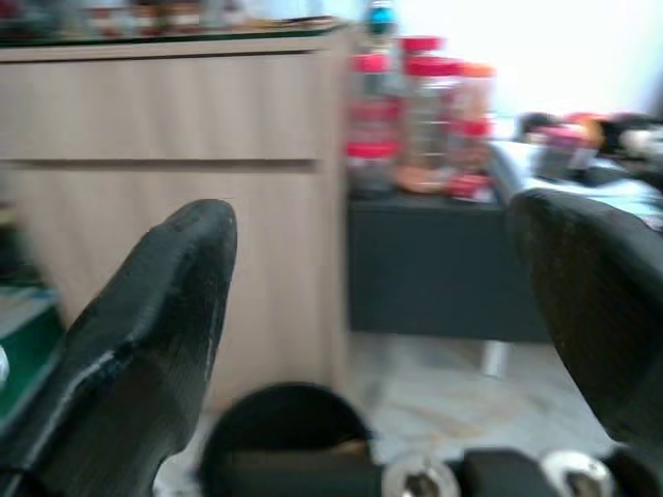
What's the as-the-crow-flies distance from the point at <580, 159> to the point at <547, 258>?
A) 528 millimetres B) 897 millimetres C) 183 millimetres D) 311 millimetres
B) 897 millimetres

What's the as-the-crow-flies distance from the point at <221, 91> to the point at <520, 150>?
A) 681 millimetres B) 327 millimetres C) 1416 millimetres D) 2946 millimetres
A) 681 millimetres

What's the as-the-crow-flies distance from the point at <606, 218> to the point at <539, 290>? Answer in millimeters.
22 millimetres

is the point at <606, 218> further away than 100 millimetres from cam
A) No B) Yes
A) No

Hey, which is nearer the camera, the point at <547, 258> or the point at <221, 91>?
A) the point at <547, 258> B) the point at <221, 91>
A) the point at <547, 258>

What's the z-distance of the point at <368, 71> from the camera?
A) 828 millimetres B) 497 millimetres
A) 828 millimetres

Depth of the point at <520, 150> from the viewer?
A) 958 millimetres B) 436 millimetres
A) 958 millimetres

Tell me the distance from the viewpoint to the point at <580, 159>.
A) 1837 millimetres B) 839 millimetres C) 4025 millimetres D) 8817 millimetres
B) 839 millimetres

